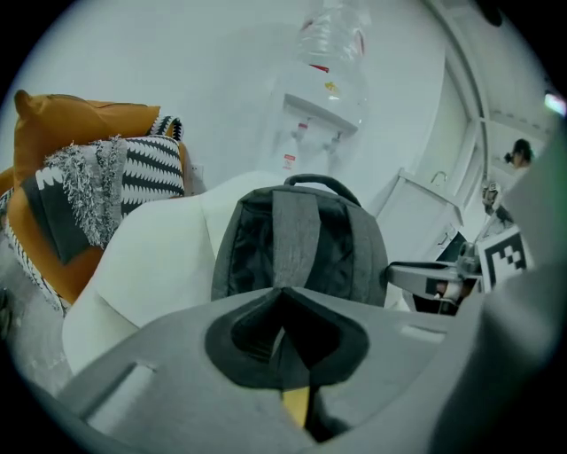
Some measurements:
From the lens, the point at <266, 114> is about 52 cm away.
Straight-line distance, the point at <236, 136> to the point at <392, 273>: 73 cm.
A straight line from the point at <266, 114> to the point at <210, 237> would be 60 cm long.
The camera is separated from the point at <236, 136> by 55 cm.
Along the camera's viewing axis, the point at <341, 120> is 32 cm out.
